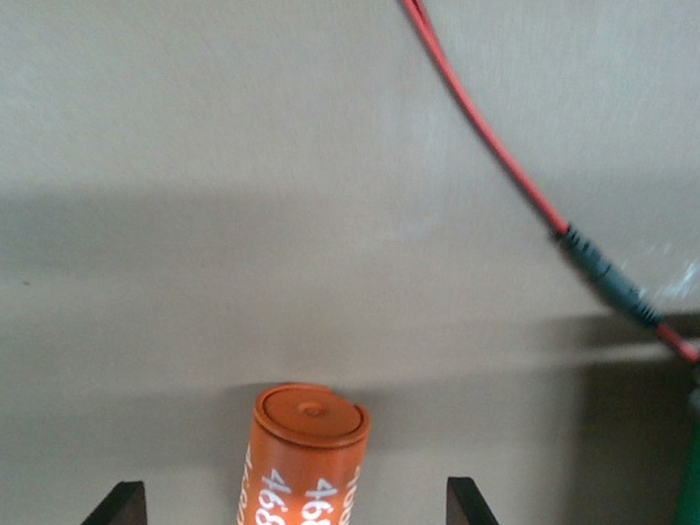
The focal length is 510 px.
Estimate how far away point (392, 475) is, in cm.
23.2
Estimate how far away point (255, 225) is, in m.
0.195
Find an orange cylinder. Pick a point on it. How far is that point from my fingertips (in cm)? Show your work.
Where the fingertips would meet: pixel (299, 490), depth ~ 16.4 cm
Orange cylinder: pixel (298, 496), depth ~ 18.3 cm
Forward = object depth - fingertip depth = 18.3 - 16.4 = 1.9 cm
Right of the fingertips ~ -0.1 cm
Down from the fingertips ~ 0.9 cm
Distance = sqrt(forward**2 + right**2 + down**2) = sqrt(1.9**2 + (-0.1)**2 + 0.9**2) = 2.1 cm
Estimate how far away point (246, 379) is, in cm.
21.4
